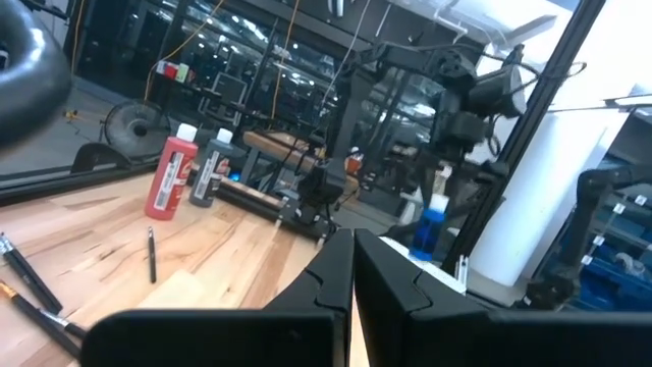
**Suppose the image is cut in two down the middle and only the right piece is saved. Is the small teal bottle at (431, 222) in the saved piece?**
yes

**A gripper sweeps horizontally across the image from the right edge to the left edge. Which does it pass first, the red bottle at (179, 151) or the small teal bottle at (431, 222)?**
the small teal bottle

**If the picture loses rows of pixels from its top, does the red bottle at (179, 151) outlast the small teal bottle at (431, 222)?**
no

